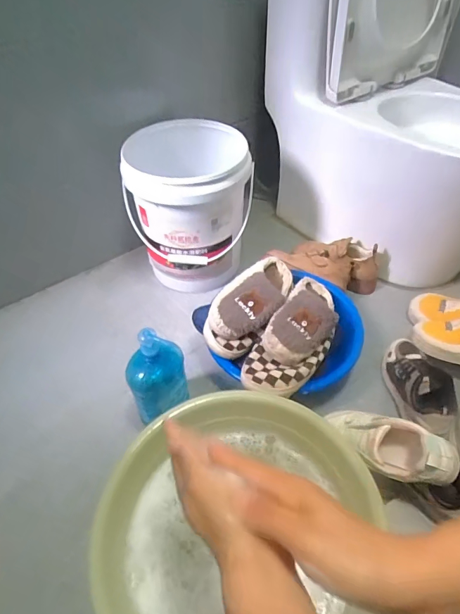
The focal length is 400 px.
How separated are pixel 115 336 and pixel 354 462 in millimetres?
626

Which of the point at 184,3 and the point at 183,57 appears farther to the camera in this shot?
the point at 183,57

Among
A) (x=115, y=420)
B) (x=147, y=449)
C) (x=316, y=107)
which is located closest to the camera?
(x=147, y=449)

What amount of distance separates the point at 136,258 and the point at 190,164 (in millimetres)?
309

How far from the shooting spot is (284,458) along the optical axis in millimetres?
697

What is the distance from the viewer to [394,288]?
41.01 inches

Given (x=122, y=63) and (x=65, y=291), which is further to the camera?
(x=122, y=63)

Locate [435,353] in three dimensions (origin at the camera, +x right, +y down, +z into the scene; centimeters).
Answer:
(43.5, 9.9, 84.5)

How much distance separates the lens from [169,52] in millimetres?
1275

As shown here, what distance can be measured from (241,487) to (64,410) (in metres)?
0.690

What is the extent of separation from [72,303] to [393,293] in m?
0.825

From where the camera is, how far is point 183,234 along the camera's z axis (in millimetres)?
929

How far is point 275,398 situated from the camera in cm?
69.4

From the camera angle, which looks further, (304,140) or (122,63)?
(122,63)

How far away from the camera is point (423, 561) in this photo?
23.6 cm

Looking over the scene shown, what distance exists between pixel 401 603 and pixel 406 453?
507 mm

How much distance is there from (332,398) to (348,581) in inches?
25.24

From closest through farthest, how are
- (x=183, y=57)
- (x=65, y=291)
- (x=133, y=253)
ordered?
(x=65, y=291) < (x=133, y=253) < (x=183, y=57)

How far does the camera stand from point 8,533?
2.339 feet

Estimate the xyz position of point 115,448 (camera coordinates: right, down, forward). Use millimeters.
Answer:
(-234, 288, 820)

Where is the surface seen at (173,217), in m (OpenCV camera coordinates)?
(-0.127, -0.201, 0.895)

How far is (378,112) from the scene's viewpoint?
95.3cm

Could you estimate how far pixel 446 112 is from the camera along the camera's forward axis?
979 millimetres
